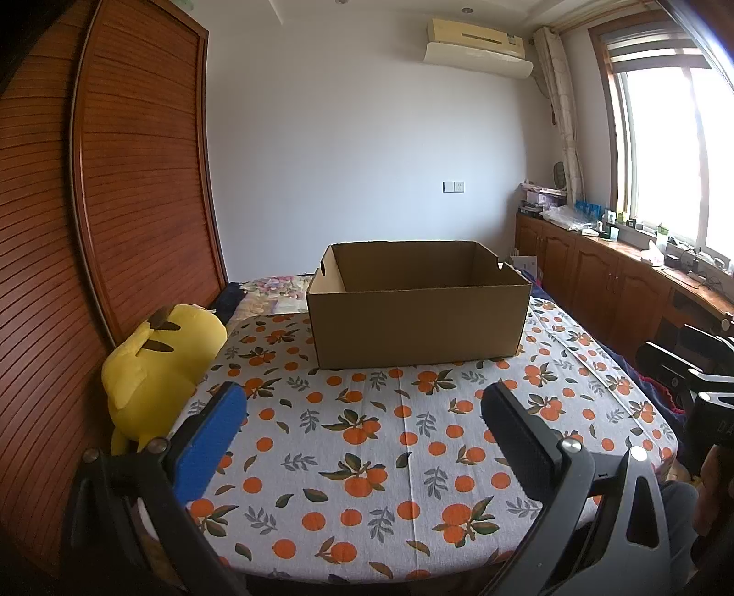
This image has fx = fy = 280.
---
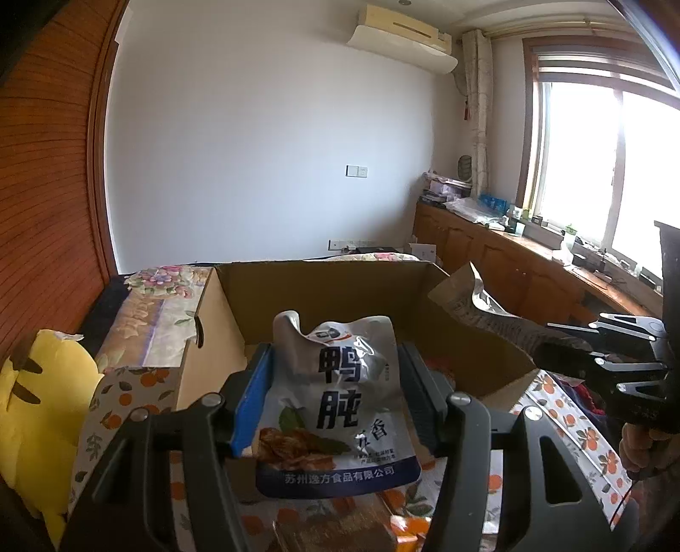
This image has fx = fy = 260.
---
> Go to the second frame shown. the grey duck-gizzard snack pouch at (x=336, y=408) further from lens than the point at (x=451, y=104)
nope
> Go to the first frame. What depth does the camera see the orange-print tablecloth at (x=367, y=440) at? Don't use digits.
twenty-eight centimetres
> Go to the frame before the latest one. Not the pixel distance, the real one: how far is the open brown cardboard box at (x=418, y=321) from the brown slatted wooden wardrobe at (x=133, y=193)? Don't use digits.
eighty-six centimetres
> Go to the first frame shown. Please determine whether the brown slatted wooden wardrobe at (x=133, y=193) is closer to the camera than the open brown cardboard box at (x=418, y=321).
nope
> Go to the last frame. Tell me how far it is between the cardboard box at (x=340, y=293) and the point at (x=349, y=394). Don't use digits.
twenty-six centimetres
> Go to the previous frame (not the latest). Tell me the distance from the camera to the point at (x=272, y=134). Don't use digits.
one hundred seventy-seven centimetres
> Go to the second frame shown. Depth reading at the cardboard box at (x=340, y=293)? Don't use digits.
thirty-five centimetres
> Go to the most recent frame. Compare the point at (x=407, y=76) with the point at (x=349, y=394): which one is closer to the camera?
the point at (x=349, y=394)
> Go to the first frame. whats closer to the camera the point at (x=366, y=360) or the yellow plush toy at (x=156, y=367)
the point at (x=366, y=360)
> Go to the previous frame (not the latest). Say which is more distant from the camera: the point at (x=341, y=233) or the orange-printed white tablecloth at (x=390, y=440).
the point at (x=341, y=233)
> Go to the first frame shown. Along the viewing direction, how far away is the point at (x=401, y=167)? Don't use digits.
one hundred ninety-three centimetres
